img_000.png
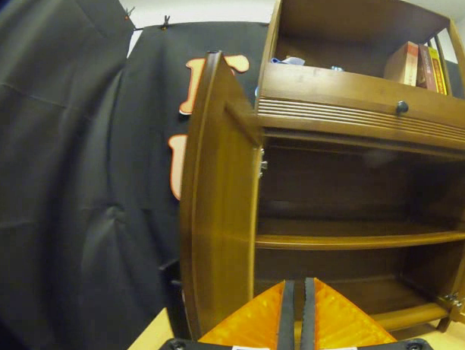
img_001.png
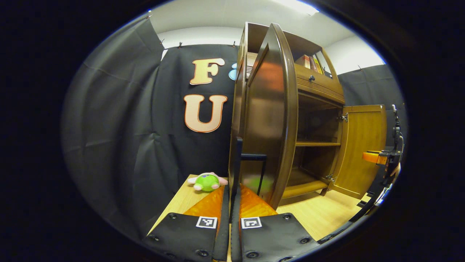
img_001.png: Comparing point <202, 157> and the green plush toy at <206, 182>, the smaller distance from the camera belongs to the green plush toy at <206, 182>.
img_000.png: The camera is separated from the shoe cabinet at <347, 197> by 69.2cm.
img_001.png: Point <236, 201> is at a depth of 8.8cm.
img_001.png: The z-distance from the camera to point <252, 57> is 33.6cm.
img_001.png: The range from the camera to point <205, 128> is 79.1cm.
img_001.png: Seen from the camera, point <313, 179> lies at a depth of 53.5cm.
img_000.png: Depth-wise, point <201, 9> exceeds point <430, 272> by 63.6cm.
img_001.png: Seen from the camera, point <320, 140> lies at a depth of 51.7cm.
